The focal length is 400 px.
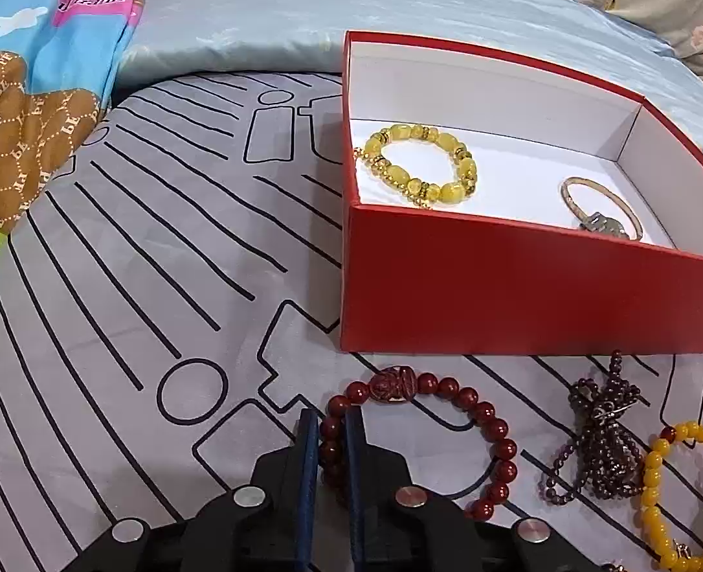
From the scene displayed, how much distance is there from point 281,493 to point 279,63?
0.323 meters

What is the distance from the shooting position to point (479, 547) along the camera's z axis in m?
0.059

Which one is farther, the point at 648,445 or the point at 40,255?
the point at 40,255

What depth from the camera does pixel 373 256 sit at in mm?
104

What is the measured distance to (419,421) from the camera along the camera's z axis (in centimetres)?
12.8

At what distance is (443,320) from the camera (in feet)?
0.414

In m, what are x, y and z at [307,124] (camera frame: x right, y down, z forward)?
(-0.028, -0.108, 0.250)

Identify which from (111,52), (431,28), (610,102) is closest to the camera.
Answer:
(610,102)

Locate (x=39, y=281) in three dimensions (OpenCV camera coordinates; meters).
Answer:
(-0.153, -0.006, 0.152)

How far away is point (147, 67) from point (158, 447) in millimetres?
328

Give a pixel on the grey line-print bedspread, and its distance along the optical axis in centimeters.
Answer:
[104, 350], 13.4 centimeters

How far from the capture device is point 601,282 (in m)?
0.108

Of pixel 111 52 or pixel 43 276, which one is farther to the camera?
pixel 111 52

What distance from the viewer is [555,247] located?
9.7 cm

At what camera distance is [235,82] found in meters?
0.292

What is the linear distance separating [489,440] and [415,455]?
2.7 cm

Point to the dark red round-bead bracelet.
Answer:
(419, 447)

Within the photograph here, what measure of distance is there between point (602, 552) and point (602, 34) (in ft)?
3.165

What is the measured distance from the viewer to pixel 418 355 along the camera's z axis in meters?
0.144
